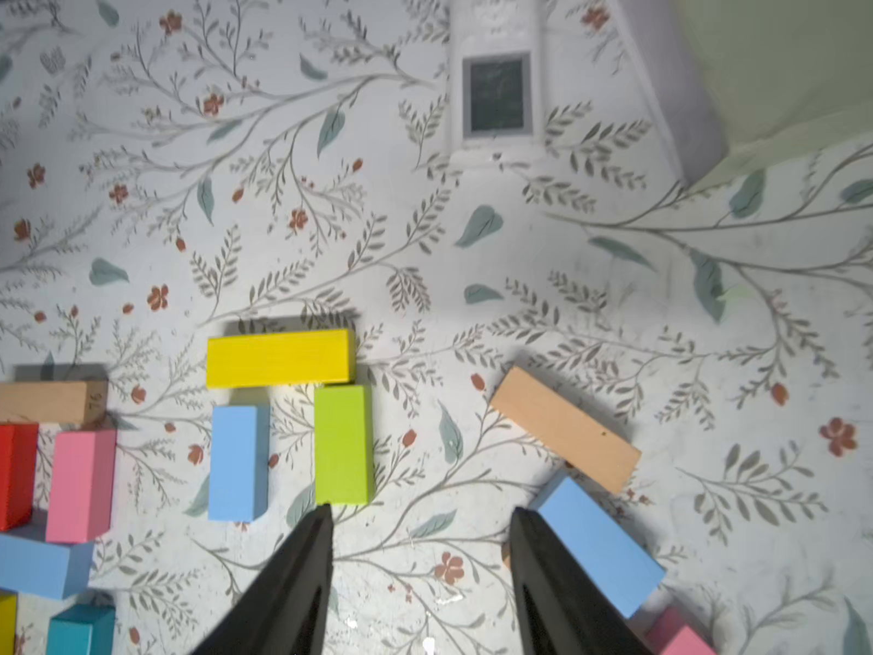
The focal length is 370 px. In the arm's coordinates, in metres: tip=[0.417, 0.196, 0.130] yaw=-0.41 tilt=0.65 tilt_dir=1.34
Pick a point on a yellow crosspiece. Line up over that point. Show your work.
Yellow crosspiece: at (279, 357)
Spot straight below the gripper: (455, 455)
Error right in the image ≈ -0.103 m
Error up in the image ≈ 0.051 m
Image right, in the arm's axes = (cos(yaw), sin(yaw)) = (cos(-0.41), sin(-0.41)) = (0.917, -0.399)
Image up, in the arm's axes = (-sin(yaw), cos(yaw)) = (0.399, 0.917)
Move = error right × image right + error up × image up = -0.103 × (0.917, -0.399) + 0.051 × (0.399, 0.917) = (-0.074, 0.088) m
Goal = tip + move = (0.417, 0.196) + (-0.074, 0.088) = (0.343, 0.284) m
Distance to move = √((-0.074)² + 0.088²) = 0.115 m
Lined up before the move (within 0.02 m)? 0.115 ≥ 0.02, so no
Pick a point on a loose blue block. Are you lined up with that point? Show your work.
Loose blue block: at (598, 546)
Spot straight below the gripper: (455, 455)
Error right in the image ≈ 0.072 m
Error up in the image ≈ -0.037 m
Image right, in the arm's axes = (cos(yaw), sin(yaw)) = (cos(-0.41), sin(-0.41)) = (0.917, -0.399)
Image up, in the arm's axes = (-sin(yaw), cos(yaw)) = (0.399, 0.917)
Move = error right × image right + error up × image up = 0.072 × (0.917, -0.399) + (-0.037) × (0.399, 0.917) = (0.051, -0.063) m
Goal = tip + move = (0.417, 0.196) + (0.051, -0.063) = (0.468, 0.133) m
Distance to move = √(0.051² + (-0.063)²) = 0.081 m
Lined up (within 0.02 m)? 0.081 ≥ 0.02, so no
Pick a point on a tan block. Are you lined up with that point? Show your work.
Tan block: at (564, 427)
Spot straight below the gripper: (455, 455)
Error right in the image ≈ 0.058 m
Error up in the image ≈ 0.017 m
Image right, in the arm's axes = (cos(yaw), sin(yaw)) = (cos(-0.41), sin(-0.41)) = (0.917, -0.399)
Image up, in the arm's axes = (-sin(yaw), cos(yaw)) = (0.399, 0.917)
Move = error right × image right + error up × image up = 0.058 × (0.917, -0.399) + 0.017 × (0.399, 0.917) = (0.060, -0.008) m
Goal = tip + move = (0.417, 0.196) + (0.060, -0.008) = (0.477, 0.188) m
Distance to move = √(0.060² + (-0.008)²) = 0.061 m
Lined up (within 0.02 m)? 0.061 ≥ 0.02, so no
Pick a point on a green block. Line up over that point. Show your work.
Green block: at (345, 445)
Spot straight below the gripper: (455, 455)
Error right in the image ≈ -0.061 m
Error up in the image ≈ 0.005 m
Image right, in the arm's axes = (cos(yaw), sin(yaw)) = (cos(-0.41), sin(-0.41)) = (0.917, -0.399)
Image up, in the arm's axes = (-sin(yaw), cos(yaw)) = (0.399, 0.917)
Move = error right × image right + error up × image up = -0.061 × (0.917, -0.399) + 0.005 × (0.399, 0.917) = (-0.054, 0.029) m
Goal = tip + move = (0.417, 0.196) + (-0.054, 0.029) = (0.363, 0.225) m
Distance to move = √((-0.054)² + 0.029²) = 0.061 m
Lined up before the move (within 0.02 m)? 0.061 ≥ 0.02, so no
